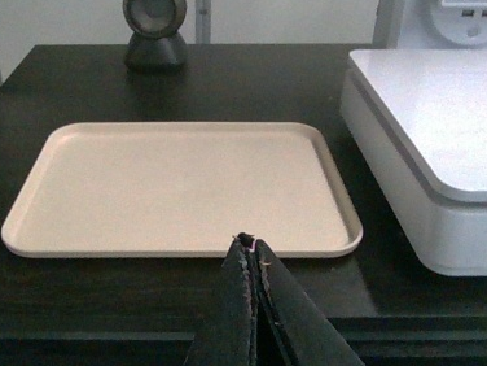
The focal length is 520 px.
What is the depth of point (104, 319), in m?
0.377
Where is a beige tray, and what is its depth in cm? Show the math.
Position in the image: (112, 188)
Endpoints: (21, 190), (345, 190)
Span in the image = 345 - 21 = 324 px
Physical span ~ 30.8 cm
Distance = focal length * physical span / span in the image = 520 * 30.8 / 324 = 49.4 cm
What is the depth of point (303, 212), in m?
0.474
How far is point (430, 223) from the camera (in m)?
0.375
